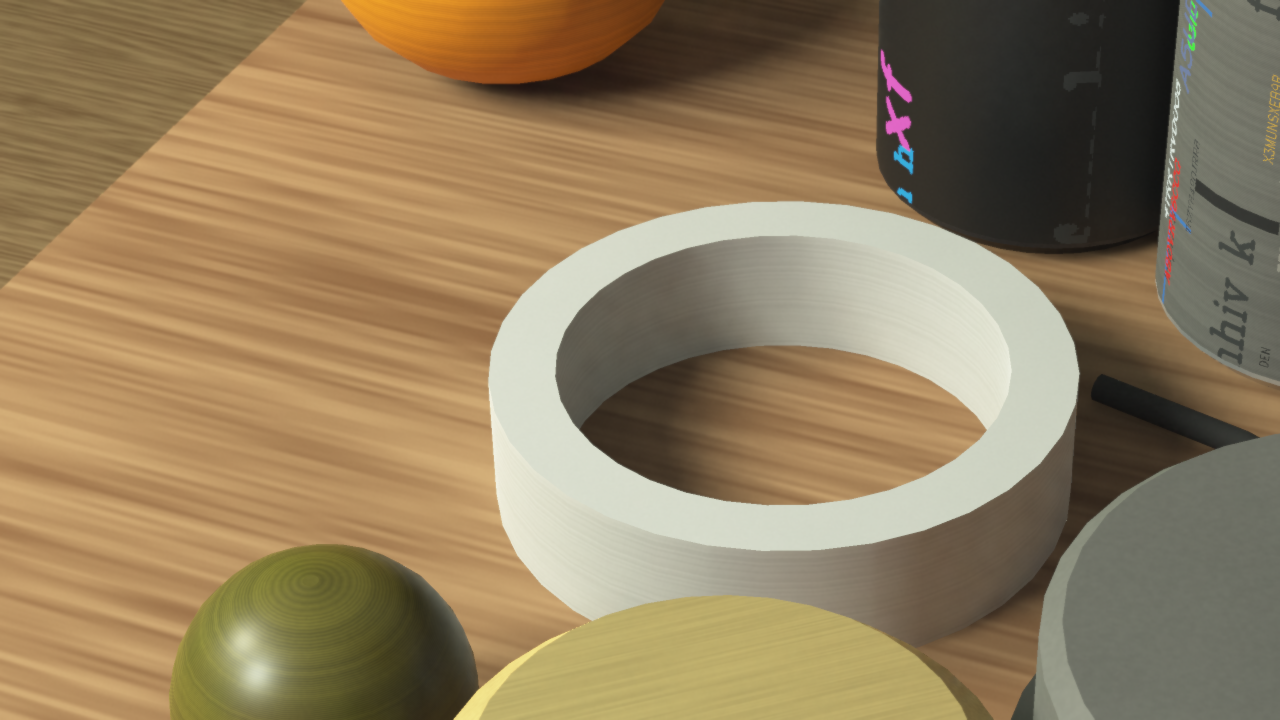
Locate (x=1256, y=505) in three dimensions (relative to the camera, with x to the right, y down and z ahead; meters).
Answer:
(0.058, 0.014, 0.277)

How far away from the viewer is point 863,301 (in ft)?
1.721

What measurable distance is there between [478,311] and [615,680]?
0.934 ft

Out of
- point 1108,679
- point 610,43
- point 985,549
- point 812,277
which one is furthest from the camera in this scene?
point 610,43

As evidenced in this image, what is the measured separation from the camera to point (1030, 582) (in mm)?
479

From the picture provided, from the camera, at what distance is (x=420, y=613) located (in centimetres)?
41.8

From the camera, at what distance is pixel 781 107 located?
0.602m

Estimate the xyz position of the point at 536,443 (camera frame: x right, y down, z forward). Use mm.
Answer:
(-17, 13, 474)

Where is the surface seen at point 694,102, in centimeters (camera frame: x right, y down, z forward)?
(1.1, -5.3, 60.4)

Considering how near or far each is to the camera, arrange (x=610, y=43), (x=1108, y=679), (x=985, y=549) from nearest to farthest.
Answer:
(x=1108, y=679), (x=985, y=549), (x=610, y=43)

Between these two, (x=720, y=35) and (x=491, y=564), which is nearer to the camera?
(x=491, y=564)

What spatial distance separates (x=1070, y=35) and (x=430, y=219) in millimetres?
131

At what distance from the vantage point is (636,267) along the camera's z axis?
0.514m

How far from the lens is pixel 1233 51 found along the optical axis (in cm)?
48.6

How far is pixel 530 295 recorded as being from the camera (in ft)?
1.666

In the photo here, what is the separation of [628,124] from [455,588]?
14.7cm

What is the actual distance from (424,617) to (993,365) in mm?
130

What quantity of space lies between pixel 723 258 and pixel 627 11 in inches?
3.30

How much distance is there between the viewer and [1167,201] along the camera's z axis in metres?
0.523

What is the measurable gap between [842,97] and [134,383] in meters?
0.163

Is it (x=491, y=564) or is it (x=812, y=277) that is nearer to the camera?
(x=491, y=564)

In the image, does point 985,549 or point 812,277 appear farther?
point 812,277

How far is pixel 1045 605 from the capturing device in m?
0.269
